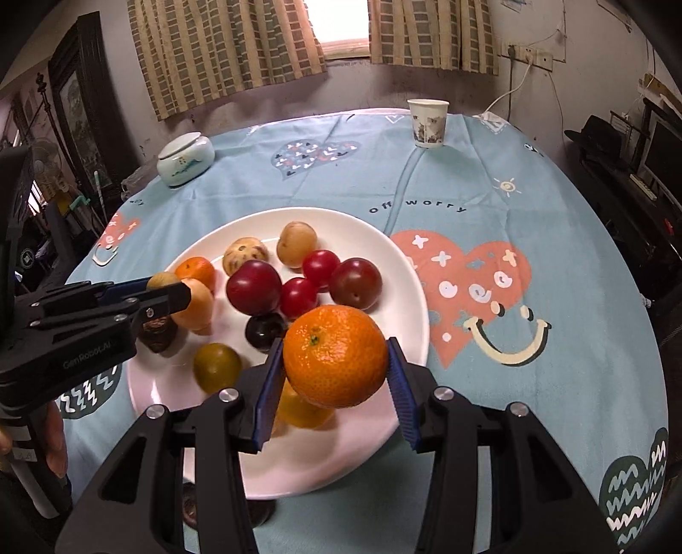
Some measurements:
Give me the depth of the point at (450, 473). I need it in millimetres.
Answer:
Roughly 44 millimetres.
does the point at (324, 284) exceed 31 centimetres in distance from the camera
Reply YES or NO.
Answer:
NO
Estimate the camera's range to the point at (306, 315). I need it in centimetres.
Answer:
Roughly 11.2 centimetres.
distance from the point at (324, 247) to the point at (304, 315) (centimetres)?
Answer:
About 14.1 centimetres, straight-line.
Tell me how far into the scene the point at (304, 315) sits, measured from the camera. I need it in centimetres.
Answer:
It's roughly 11.3 centimetres from the lens.
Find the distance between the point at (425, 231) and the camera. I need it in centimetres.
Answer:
26.0 centimetres or so.
